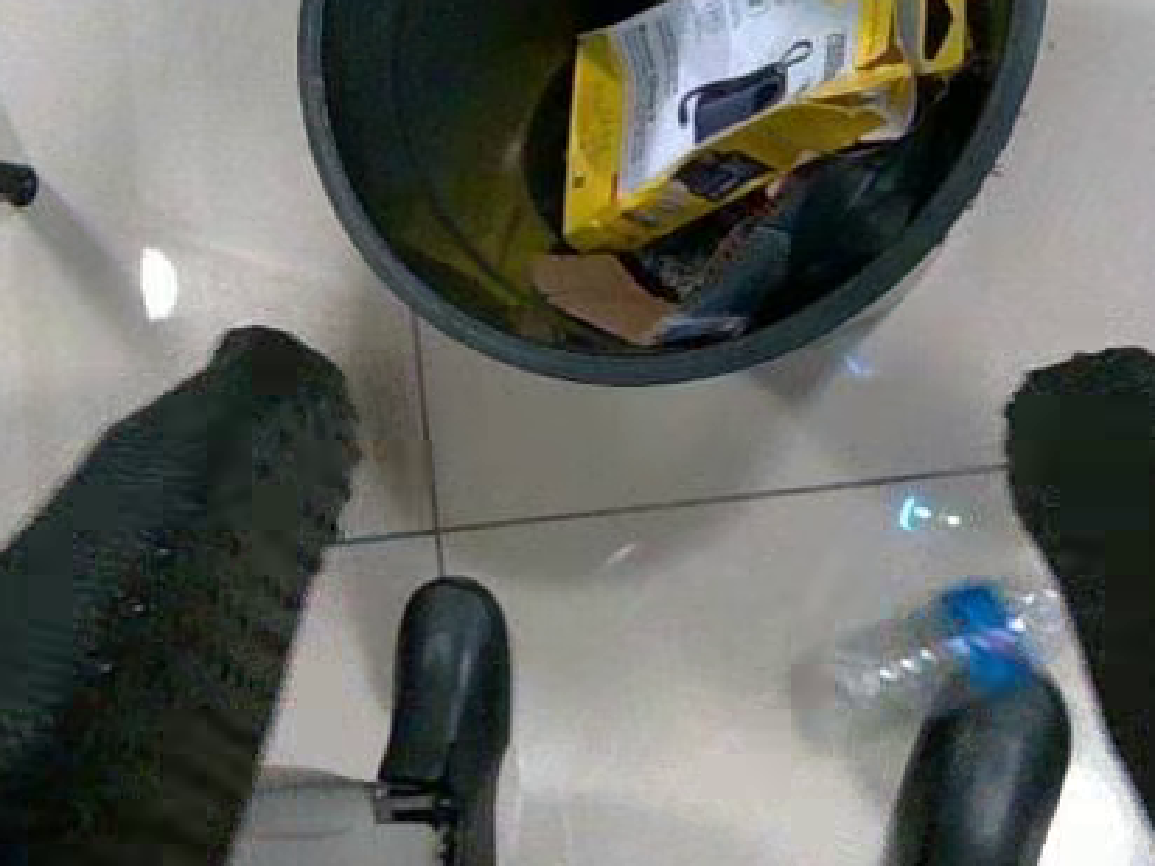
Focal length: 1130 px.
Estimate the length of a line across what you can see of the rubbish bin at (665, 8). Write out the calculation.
Real size ≈ 25.1 cm
Edges: (304, 8), (1041, 8)
Size in pixels = 1041 - 304 = 737 px
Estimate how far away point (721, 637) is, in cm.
59.2
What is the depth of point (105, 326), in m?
0.738
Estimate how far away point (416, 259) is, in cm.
40.5
